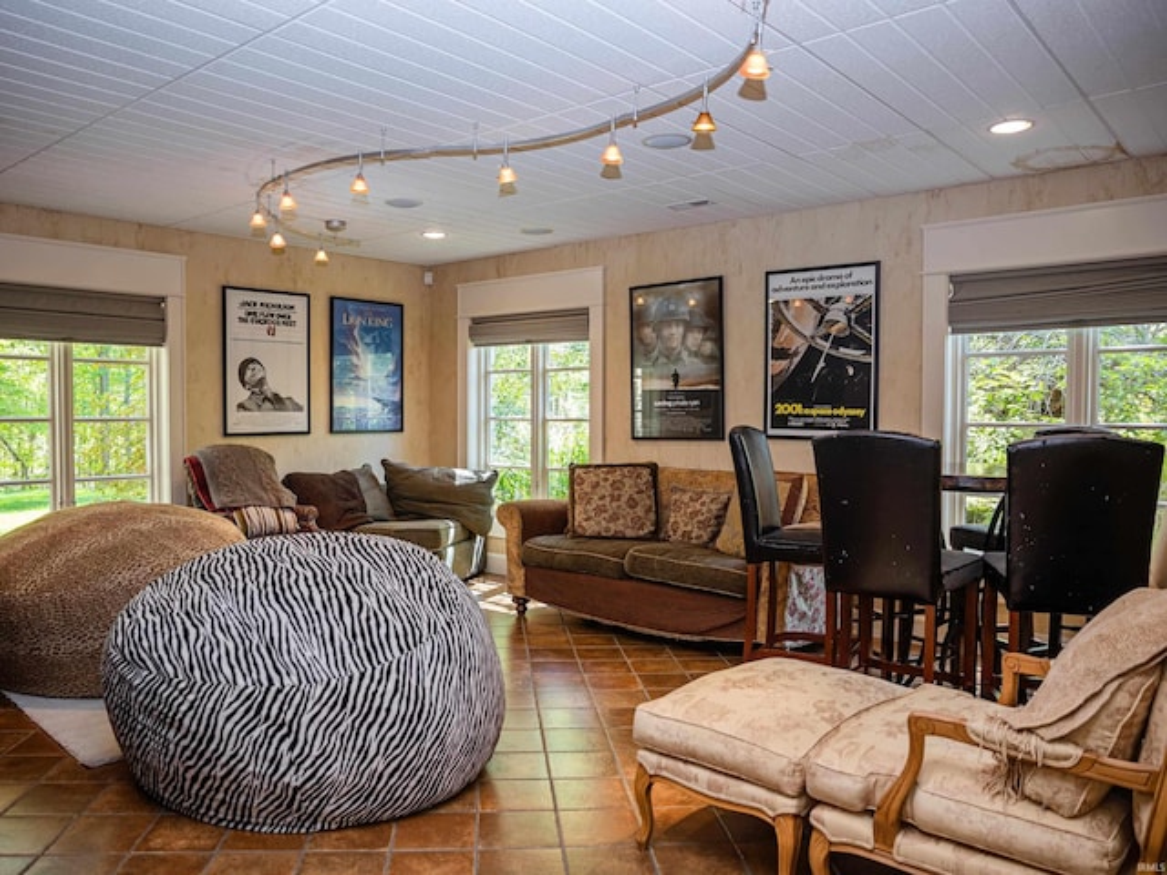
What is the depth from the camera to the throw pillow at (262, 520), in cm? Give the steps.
Opposite edges: (235, 524), (297, 516)
Physical size across the view ≈ 36.3 cm
Apparent size = √((297 - 235)² + (524 - 516)²) = 63 px
Focal length ≈ 920 px
Distance from the camera = focal length · physical size / apparent size = 920 · 36.3 / 63 = 530.1 cm
